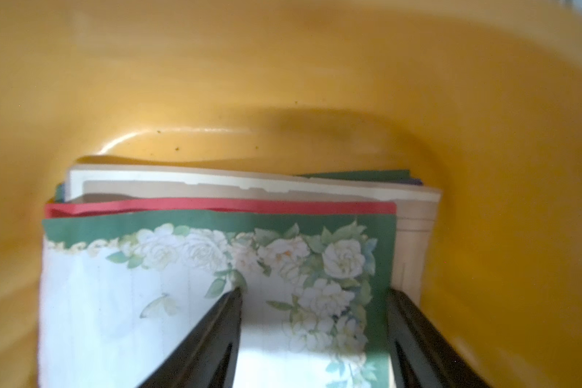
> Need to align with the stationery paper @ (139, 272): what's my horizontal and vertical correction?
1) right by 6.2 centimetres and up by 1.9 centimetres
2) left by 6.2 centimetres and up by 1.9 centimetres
2)
